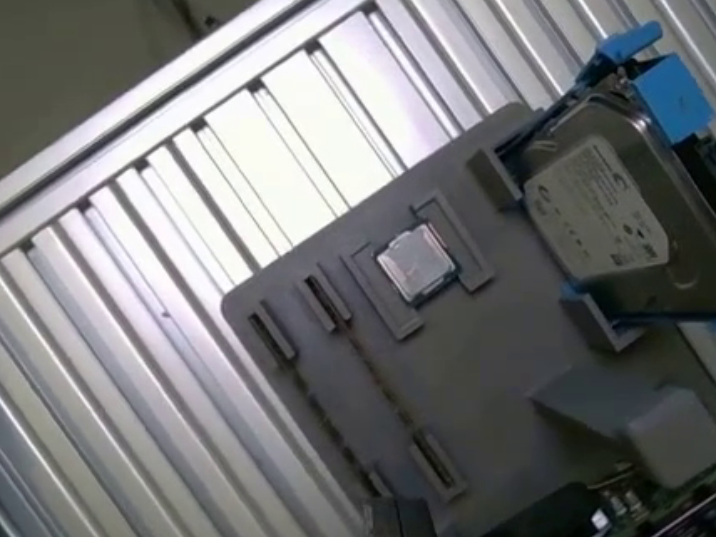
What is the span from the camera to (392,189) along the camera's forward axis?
373mm

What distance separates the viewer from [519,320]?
37.0 centimetres

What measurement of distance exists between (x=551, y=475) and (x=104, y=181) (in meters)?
0.302

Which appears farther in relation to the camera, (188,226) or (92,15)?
(92,15)

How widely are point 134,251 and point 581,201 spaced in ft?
0.784

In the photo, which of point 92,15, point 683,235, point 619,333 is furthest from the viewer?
point 92,15

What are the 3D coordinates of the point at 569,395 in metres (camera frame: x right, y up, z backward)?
(0.107, -0.065, -0.333)

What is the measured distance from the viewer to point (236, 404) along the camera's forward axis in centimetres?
37.0

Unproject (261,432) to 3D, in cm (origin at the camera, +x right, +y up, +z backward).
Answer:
(-5.5, -9.3, -36.9)

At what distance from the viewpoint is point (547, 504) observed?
332 mm

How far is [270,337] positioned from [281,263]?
43 millimetres

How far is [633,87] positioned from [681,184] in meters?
0.038

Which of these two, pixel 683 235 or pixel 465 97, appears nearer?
pixel 683 235

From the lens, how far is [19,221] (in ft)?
1.219

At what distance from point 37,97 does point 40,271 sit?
83.1cm

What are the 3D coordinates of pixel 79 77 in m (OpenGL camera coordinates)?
(-0.451, 0.307, -1.078)

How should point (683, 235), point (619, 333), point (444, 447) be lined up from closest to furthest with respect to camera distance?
point (683, 235)
point (619, 333)
point (444, 447)

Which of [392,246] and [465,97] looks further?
[465,97]

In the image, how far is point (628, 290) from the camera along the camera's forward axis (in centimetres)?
31.2

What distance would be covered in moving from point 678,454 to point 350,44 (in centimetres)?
27.2

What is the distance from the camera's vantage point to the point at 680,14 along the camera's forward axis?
1.284 ft

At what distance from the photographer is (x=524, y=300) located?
37.1cm

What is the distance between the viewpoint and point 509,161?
1.149ft
